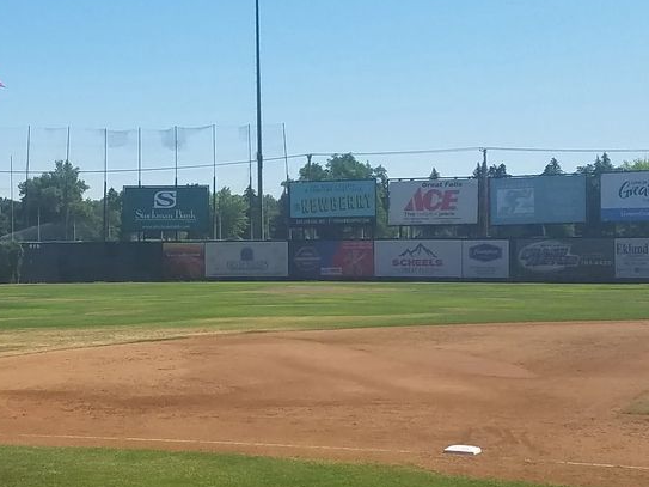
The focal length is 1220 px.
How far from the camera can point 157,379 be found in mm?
19422

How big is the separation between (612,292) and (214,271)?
25227mm

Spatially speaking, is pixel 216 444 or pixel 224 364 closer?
pixel 216 444

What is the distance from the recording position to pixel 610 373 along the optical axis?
20.4 meters

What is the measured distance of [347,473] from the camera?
12.1 meters

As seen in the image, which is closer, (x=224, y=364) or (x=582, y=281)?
(x=224, y=364)

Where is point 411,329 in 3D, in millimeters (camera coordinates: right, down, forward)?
(1925, 1961, 28732)

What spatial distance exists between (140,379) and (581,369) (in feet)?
24.0

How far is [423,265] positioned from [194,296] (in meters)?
19.6

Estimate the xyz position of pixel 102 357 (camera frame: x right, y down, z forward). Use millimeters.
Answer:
(-4141, 2124, 22475)

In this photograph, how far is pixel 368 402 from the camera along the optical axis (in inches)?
679

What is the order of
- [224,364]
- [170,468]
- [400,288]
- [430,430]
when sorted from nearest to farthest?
1. [170,468]
2. [430,430]
3. [224,364]
4. [400,288]

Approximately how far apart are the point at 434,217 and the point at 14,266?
963 inches

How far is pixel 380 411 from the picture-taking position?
16.5 m

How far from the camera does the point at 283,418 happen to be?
1601cm

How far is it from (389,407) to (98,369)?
238 inches

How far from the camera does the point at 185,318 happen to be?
34.0m

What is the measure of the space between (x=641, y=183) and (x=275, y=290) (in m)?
26.0

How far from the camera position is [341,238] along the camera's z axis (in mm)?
69668

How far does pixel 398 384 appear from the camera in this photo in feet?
62.3

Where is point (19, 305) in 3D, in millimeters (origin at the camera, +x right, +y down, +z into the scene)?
(-10440, 2167, 40971)

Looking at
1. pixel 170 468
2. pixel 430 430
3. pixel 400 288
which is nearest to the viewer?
pixel 170 468

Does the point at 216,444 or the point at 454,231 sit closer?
the point at 216,444
